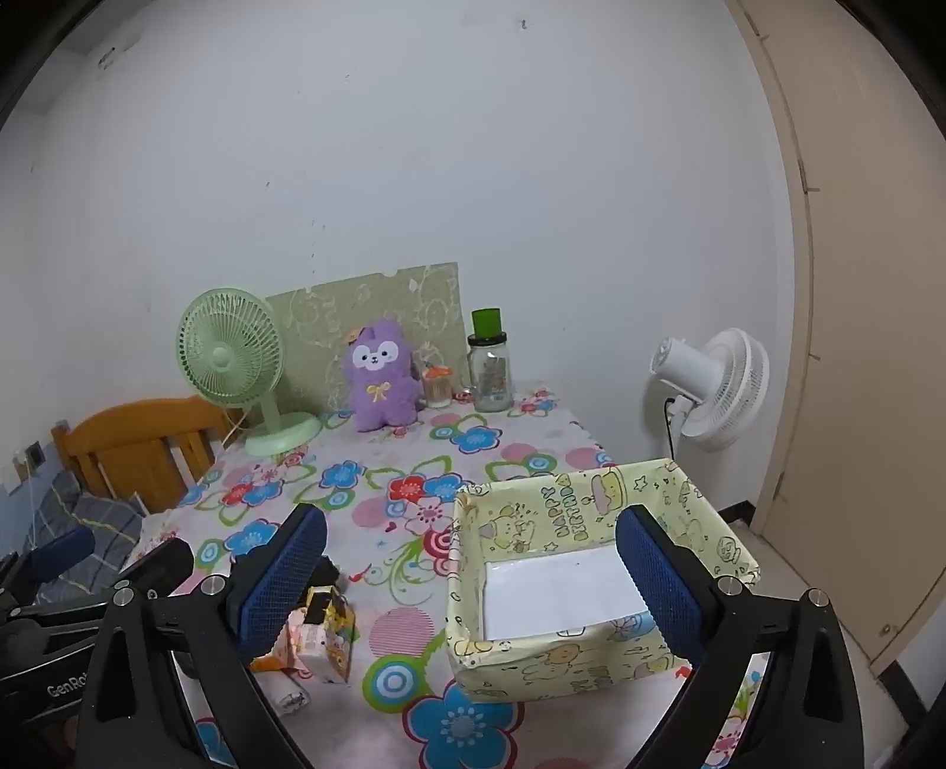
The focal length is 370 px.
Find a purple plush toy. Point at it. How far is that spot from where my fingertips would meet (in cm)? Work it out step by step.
Where the fingertips would meet: at (473, 506), depth ≈ 12.9 cm
Purple plush toy: at (382, 388), depth ≈ 65.1 cm
Forward = object depth - fingertip depth = 65.1 - 12.9 = 52.2 cm
Right of the fingertips ≈ -16.0 cm
Down from the fingertips ≈ -6.8 cm
Total distance = √(forward² + right² + down²) = √(52.2² + (-16.0)² + (-6.8)²) = 55.0 cm
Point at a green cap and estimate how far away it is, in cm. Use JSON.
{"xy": [488, 324], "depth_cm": 62.7}
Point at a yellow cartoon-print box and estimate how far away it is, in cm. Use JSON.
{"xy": [540, 516], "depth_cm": 29.8}
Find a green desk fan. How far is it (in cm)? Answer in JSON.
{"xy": [231, 354], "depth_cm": 49.8}
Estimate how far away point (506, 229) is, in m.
0.695
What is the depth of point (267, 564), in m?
0.073
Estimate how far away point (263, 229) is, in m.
0.627
